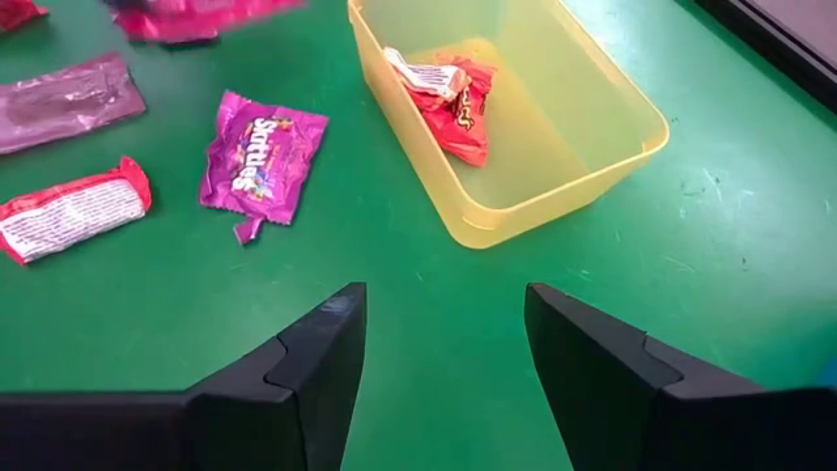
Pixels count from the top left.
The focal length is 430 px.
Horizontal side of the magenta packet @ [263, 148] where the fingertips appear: right
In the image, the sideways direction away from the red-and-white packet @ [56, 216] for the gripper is right.
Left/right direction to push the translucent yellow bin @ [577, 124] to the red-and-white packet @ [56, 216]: left.
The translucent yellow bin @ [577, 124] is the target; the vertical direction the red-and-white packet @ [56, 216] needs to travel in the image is up.
